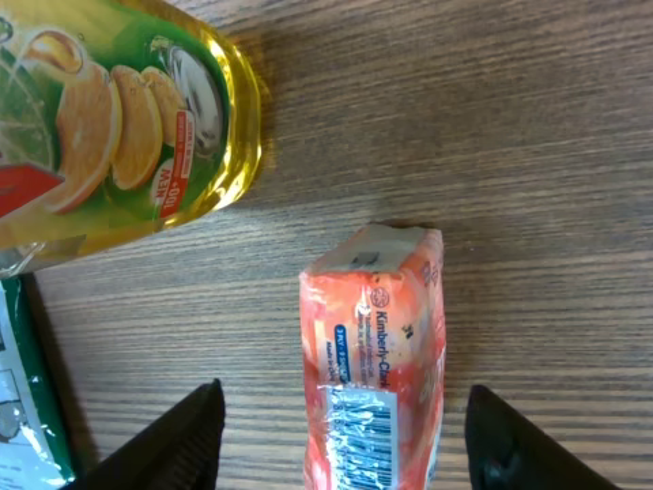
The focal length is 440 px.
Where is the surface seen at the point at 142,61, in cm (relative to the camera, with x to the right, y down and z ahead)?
(-4.1, -4.0, 9.8)

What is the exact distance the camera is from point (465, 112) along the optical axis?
4.95 inches

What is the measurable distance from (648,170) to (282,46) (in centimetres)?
11.2

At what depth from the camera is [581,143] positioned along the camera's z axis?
0.385ft

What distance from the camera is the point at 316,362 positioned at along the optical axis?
0.099 metres

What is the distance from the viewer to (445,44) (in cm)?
12.4

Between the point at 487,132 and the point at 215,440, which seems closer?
the point at 215,440

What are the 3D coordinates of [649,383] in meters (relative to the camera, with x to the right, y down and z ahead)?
(0.095, 0.041, 0.125)

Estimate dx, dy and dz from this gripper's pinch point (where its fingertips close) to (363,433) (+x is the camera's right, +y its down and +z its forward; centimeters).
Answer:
(0.5, 0.8, 0.3)

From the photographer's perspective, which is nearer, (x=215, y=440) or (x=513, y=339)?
(x=215, y=440)

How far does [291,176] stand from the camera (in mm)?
149

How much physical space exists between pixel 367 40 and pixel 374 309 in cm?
8.5

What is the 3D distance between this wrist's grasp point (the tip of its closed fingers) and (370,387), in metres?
0.007

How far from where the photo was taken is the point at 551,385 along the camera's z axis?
135mm

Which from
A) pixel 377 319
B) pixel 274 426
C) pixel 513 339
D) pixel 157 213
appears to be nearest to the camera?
pixel 377 319

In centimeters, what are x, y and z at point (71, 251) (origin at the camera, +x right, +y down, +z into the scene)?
(-5.5, 0.1, 9.7)

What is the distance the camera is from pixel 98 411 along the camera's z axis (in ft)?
0.692

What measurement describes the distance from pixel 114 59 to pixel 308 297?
6.3cm

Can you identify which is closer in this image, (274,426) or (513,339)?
(513,339)

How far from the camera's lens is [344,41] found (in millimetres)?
133

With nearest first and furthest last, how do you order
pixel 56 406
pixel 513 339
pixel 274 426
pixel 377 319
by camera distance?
pixel 377 319
pixel 513 339
pixel 274 426
pixel 56 406

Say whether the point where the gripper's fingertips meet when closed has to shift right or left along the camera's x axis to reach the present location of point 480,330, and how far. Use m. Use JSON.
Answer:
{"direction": "right", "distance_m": 0.046}

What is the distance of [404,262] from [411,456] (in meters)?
0.044

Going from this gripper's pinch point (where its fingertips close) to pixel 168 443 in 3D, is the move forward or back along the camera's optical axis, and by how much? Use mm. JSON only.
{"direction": "back", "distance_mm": 27}

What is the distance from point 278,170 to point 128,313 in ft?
0.311

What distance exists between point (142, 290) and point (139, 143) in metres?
0.100

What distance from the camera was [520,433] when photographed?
0.069 metres
